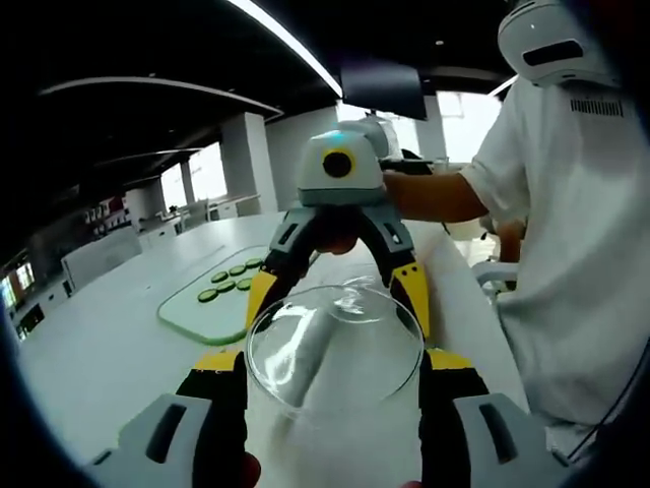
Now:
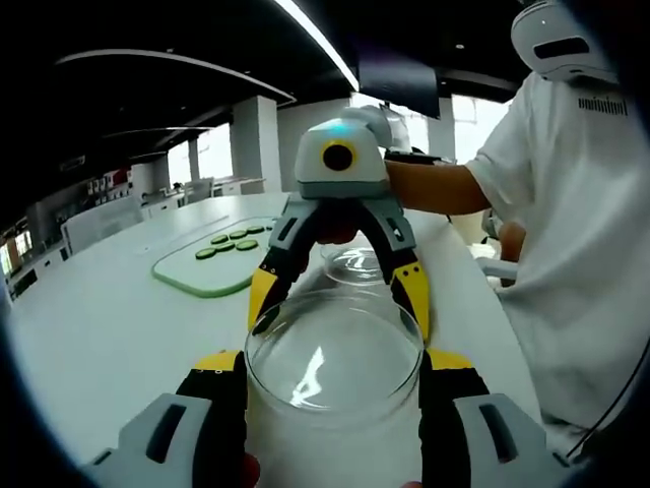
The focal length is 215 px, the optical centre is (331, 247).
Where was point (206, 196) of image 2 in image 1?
[203, 219]
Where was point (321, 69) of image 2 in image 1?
[305, 80]
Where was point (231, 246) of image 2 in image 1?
[231, 286]
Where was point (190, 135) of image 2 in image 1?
[181, 158]
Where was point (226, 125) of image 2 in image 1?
[216, 144]
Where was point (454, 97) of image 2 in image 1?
[439, 93]
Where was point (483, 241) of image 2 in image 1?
[483, 236]
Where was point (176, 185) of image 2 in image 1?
[172, 208]
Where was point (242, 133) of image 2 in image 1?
[232, 151]
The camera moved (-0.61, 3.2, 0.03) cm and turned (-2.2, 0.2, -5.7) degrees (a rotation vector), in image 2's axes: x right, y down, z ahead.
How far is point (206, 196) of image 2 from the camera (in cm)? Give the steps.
In image 1: (203, 219)
Lens distortion: too large to triangulate
Depth by eye ≈ 240.7 cm
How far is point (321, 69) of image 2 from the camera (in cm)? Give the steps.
In image 1: (305, 80)
Lens distortion: too large to triangulate
Depth by eye ≈ 292.2 cm
